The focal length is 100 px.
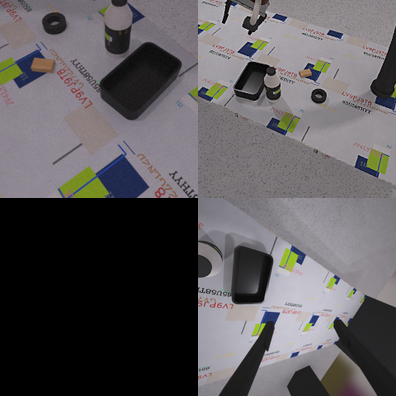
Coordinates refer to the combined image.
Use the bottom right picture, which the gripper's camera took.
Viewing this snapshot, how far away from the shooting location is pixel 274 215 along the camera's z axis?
2.619 ft

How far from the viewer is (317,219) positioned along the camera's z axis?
1.018 metres

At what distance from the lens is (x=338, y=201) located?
1.053 metres

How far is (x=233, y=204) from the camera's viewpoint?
0.651 metres

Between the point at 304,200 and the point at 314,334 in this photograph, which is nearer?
the point at 314,334

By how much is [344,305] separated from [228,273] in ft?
2.716

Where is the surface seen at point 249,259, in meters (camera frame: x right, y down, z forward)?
(-0.140, -0.110, 0.292)

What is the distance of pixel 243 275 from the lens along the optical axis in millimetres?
301

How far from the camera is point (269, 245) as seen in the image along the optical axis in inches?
12.06

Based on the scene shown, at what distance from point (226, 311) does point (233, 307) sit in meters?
0.022

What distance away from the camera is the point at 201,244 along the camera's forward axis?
15.6 cm

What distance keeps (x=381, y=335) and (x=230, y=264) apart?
122.6 cm

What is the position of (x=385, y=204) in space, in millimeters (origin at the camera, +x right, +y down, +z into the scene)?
(1369, -1433, 1508)

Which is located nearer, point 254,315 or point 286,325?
point 254,315

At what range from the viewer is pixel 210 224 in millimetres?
222

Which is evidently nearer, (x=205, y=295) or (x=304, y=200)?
(x=205, y=295)

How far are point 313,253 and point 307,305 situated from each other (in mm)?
860
